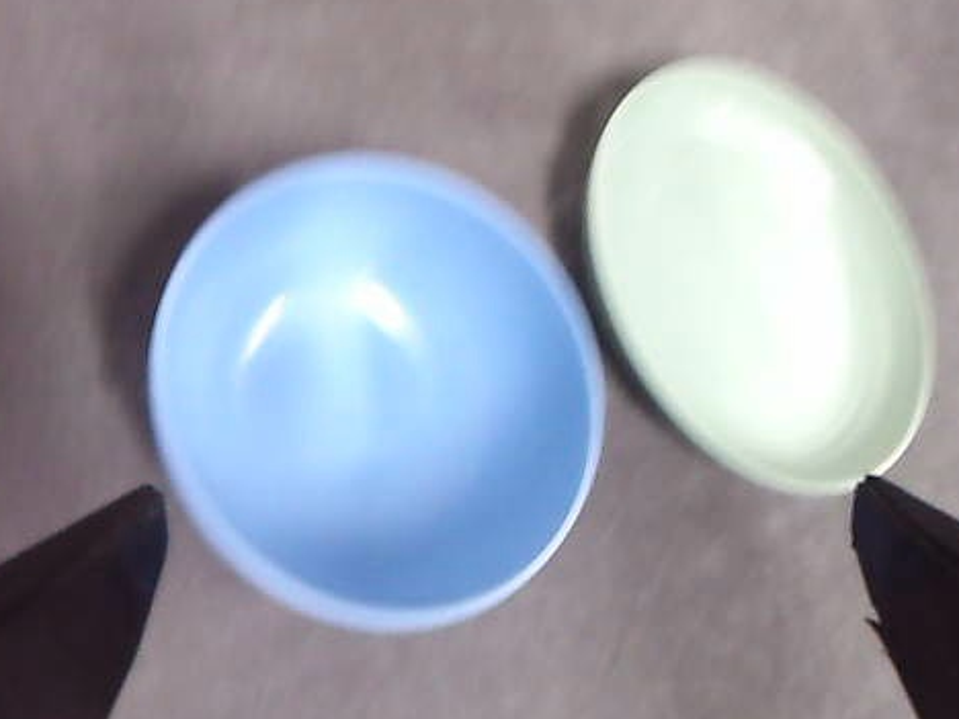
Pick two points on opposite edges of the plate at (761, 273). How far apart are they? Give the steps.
Physical size ≈ 19.5 cm
Opposite edges: (634, 89), (886, 467)
Size in the image = √((886 - 634)² + (467 - 89)²) = 454 px
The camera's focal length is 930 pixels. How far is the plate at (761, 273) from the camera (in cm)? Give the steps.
Distance from the camera = focal length · physical size / size in the image = 930 · 19.5 / 454 = 39.9 cm
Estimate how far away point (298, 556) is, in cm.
26.0
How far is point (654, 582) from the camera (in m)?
0.35
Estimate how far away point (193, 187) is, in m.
0.31
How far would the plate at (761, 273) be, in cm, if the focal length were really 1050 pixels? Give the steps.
Distance from the camera = focal length · physical size / size in the image = 1050 · 19.5 / 454 = 45.1 cm
